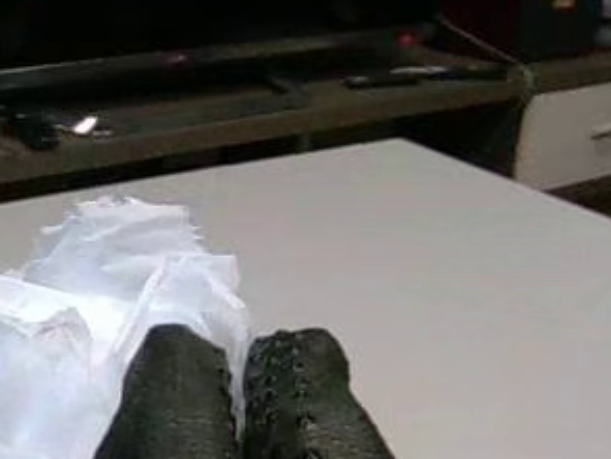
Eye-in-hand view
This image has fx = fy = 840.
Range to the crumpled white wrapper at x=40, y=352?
10.8 cm.
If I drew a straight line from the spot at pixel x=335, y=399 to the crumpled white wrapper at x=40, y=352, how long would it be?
4.8 cm.
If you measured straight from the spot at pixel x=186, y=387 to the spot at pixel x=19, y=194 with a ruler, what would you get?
100.9 cm.
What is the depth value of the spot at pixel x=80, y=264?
12.7 cm.
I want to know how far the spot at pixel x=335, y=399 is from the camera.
7.9 cm.
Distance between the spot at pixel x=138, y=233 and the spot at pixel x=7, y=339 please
3.0 cm.
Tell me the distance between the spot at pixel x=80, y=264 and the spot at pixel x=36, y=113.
105.2 cm.
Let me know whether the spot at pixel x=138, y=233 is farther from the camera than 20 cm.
No.
